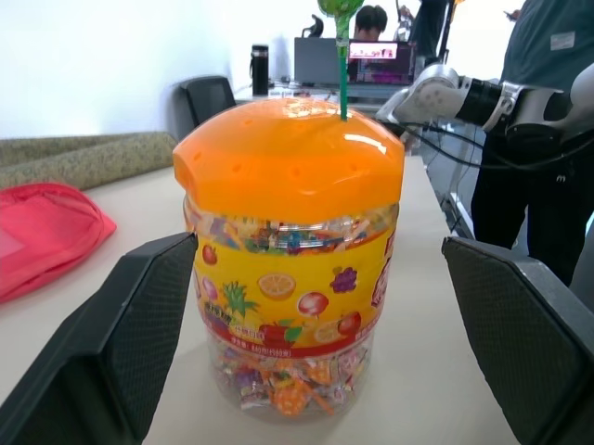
Question: When you look at this photo, can you tell me which of the two, pixel x=393, y=110 or pixel x=54, y=176, is positioned farther away from the camera that took it? Tell me briefly.
Answer: Of pixel x=393, y=110 and pixel x=54, y=176, the one with the larger depth is pixel x=54, y=176.

Question: When you look at this photo, can you tell me which of the two, pixel x=187, y=180 or pixel x=22, y=269, is positioned farther away from the camera that took it? Tell me briefly.
Answer: Of pixel x=187, y=180 and pixel x=22, y=269, the one with the larger depth is pixel x=22, y=269.

Question: When you look at this photo, can you tell me which of the two, pixel x=294, y=375 or pixel x=52, y=260, is positioned farther away from the camera that took it? Tell me briefly.
Answer: Of pixel x=294, y=375 and pixel x=52, y=260, the one with the larger depth is pixel x=52, y=260.

Question: If I'm looking through this camera, how far away is pixel x=343, y=233? Tell me briefly.
Answer: Seen from the camera, pixel x=343, y=233 lies at a depth of 0.154 m.

